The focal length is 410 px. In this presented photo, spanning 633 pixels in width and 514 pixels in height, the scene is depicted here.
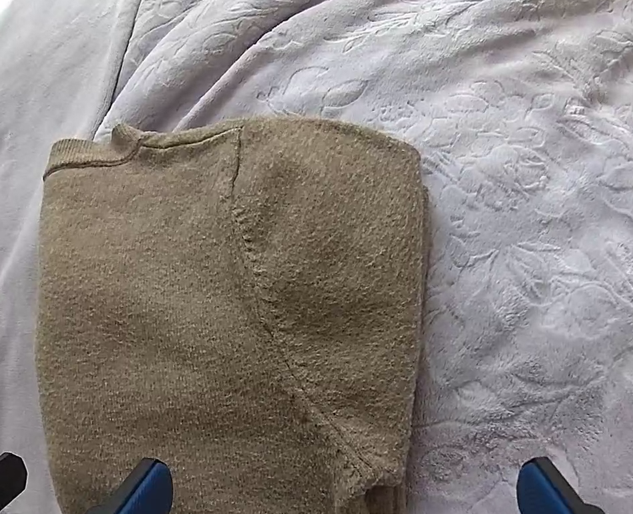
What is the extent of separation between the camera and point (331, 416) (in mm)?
149

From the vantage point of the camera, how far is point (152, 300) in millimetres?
176

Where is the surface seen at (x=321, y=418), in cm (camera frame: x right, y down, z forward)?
(0.2, 6.2, 14.9)

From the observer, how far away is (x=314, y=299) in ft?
0.531

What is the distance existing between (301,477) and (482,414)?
0.282 feet

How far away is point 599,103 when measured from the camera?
0.188 metres

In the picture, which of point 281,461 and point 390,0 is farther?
point 390,0

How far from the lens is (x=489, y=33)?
207 mm

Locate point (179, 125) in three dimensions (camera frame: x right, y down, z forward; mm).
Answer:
(-82, -82, 230)

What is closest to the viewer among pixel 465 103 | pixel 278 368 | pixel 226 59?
pixel 278 368

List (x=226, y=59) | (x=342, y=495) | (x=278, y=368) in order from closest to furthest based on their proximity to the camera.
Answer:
(x=342, y=495) → (x=278, y=368) → (x=226, y=59)

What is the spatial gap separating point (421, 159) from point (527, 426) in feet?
0.456

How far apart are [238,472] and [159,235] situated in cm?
11.9

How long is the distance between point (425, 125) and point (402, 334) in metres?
0.115

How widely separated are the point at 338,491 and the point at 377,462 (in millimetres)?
20

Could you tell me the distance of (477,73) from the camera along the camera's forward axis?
205 millimetres

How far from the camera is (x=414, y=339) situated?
6.03 inches

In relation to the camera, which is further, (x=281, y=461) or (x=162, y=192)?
(x=162, y=192)

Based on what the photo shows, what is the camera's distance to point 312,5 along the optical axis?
23.8 cm

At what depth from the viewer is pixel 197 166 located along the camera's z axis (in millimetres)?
204

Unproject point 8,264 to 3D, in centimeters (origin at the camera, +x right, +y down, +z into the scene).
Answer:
(-23.3, -0.9, 24.7)

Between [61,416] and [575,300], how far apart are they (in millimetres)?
252
